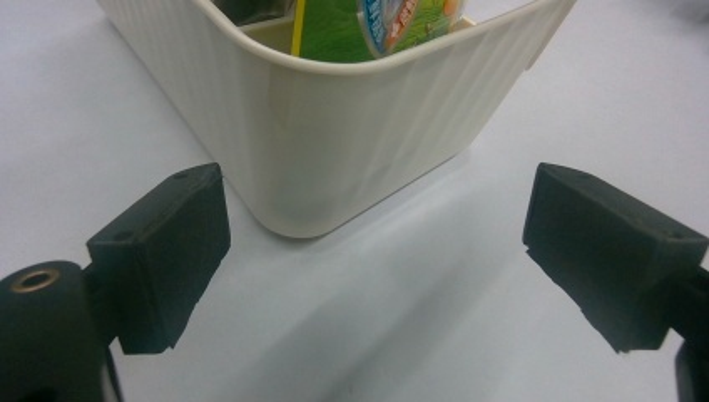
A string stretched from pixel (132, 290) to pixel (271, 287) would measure 73 mm.
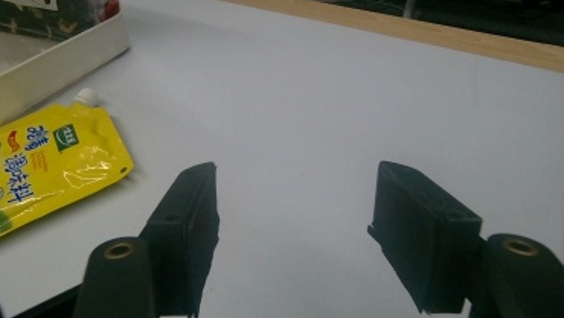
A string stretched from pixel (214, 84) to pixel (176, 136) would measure 87 mm.
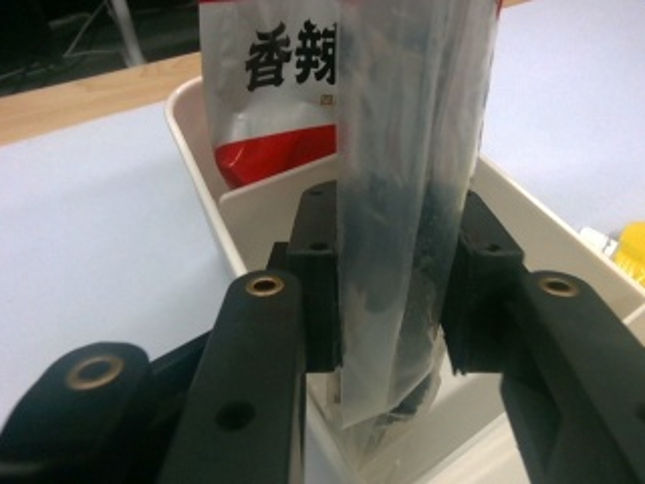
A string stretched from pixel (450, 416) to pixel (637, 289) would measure 94 mm.
